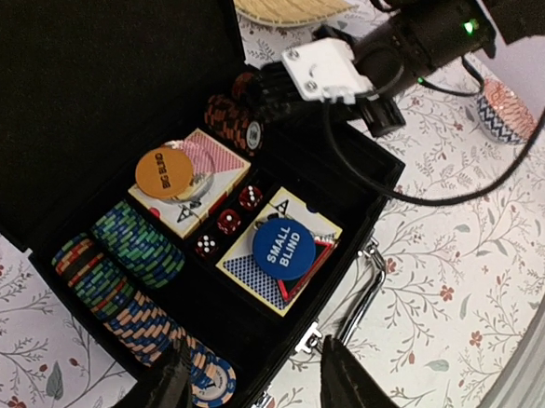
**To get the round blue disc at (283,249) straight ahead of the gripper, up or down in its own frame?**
down

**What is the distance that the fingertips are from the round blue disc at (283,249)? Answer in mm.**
142

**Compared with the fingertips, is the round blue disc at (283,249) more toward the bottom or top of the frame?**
top

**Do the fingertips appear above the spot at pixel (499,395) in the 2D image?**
yes

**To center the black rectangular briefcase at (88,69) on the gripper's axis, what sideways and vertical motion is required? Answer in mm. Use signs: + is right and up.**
-129, 83

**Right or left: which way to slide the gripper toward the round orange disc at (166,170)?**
left

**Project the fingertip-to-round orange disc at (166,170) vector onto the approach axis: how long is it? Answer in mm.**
175

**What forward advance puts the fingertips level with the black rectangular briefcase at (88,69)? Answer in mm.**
166

